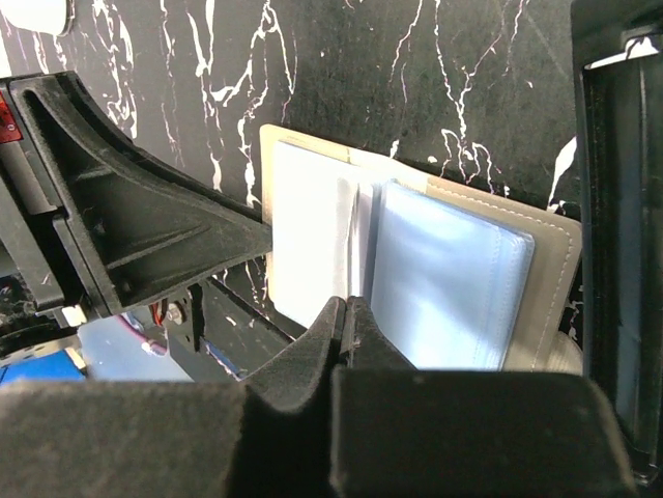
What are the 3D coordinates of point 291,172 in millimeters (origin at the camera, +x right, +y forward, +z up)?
(-18, 216, 36)

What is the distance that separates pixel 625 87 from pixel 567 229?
5.9 centimetres

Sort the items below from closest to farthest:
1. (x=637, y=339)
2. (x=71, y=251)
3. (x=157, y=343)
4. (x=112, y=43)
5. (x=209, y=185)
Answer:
(x=637, y=339), (x=71, y=251), (x=209, y=185), (x=112, y=43), (x=157, y=343)

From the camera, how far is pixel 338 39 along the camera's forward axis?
0.18m

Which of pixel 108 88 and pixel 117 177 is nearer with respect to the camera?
pixel 117 177

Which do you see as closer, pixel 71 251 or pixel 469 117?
pixel 469 117

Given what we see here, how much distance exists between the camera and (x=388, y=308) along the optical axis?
0.20 metres

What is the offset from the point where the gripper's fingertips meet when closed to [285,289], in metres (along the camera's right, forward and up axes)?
(-0.029, 0.097, -0.003)

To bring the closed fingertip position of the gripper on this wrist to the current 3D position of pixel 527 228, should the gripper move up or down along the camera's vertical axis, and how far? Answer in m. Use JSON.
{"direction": "up", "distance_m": 0.026}

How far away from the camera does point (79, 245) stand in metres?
0.19

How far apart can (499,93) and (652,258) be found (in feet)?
0.25

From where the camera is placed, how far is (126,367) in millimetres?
567

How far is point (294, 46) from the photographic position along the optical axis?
20.1 centimetres

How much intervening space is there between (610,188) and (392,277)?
101 mm

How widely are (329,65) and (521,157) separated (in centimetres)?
9.2

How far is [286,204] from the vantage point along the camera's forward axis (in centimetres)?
22.4

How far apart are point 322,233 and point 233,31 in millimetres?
112

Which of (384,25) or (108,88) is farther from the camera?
(108,88)

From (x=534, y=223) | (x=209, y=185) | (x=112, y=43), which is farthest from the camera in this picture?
(x=112, y=43)

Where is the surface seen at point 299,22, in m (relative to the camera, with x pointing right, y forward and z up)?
(-0.013, 0.195, 0.097)

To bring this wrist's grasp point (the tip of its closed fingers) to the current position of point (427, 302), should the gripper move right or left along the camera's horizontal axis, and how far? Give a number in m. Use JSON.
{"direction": "right", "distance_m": 0.033}

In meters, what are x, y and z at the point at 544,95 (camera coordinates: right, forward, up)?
(0.066, 0.133, 0.047)

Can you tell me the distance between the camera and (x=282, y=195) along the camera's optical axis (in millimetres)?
224

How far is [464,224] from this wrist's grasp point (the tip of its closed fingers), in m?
0.05

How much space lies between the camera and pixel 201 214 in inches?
8.59

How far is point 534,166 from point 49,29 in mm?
412

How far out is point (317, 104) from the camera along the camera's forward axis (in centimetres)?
20.2
